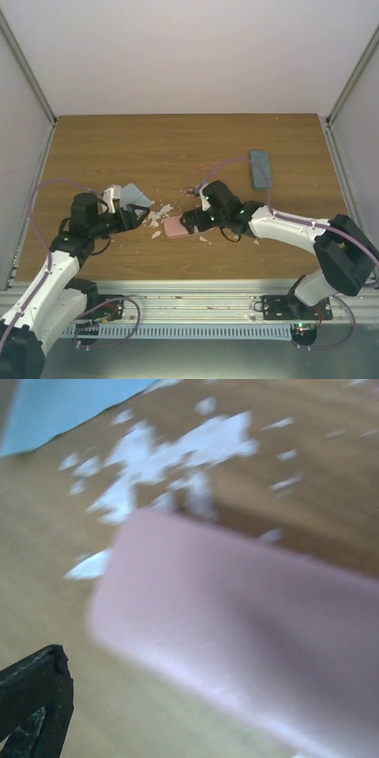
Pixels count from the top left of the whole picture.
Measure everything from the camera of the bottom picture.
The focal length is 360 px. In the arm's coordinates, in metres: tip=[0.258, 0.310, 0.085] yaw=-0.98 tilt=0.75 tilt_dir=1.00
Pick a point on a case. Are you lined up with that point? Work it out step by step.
Case: at (293, 639)
Where the gripper would land if lowered straight down: (282, 648)
Offset right in the picture ≈ 0.004 m
Offset up in the picture ≈ 0.003 m
Picture right, in the arm's axes = (cos(yaw), sin(yaw)) = (cos(-0.98), sin(-0.98)) = (0.557, -0.830)
Picture up, in the arm's axes = (-sin(yaw), cos(yaw)) = (0.830, 0.557)
Move = offset right × picture right + offset up × picture up = 0.004 × (0.557, -0.830) + 0.003 × (0.830, 0.557) = (0.005, -0.002) m
New position = tip + move = (0.258, 0.310) + (0.005, -0.002) = (0.263, 0.308) m
Length of the move = √(0.005² + (-0.002)²) = 0.005 m
Lined up (within 0.02 m)? 0.005 < 0.02, so yes
